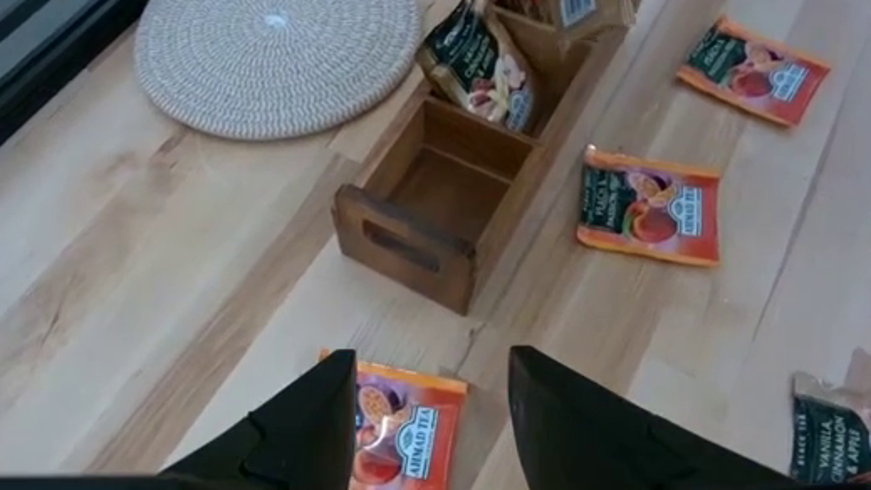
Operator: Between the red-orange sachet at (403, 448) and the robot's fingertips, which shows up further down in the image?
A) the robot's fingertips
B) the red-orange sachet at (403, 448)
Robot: B)
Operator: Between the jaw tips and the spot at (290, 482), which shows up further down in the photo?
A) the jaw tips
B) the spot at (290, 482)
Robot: B)
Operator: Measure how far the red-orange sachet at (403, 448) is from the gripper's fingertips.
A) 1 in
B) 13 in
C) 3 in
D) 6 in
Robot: D)
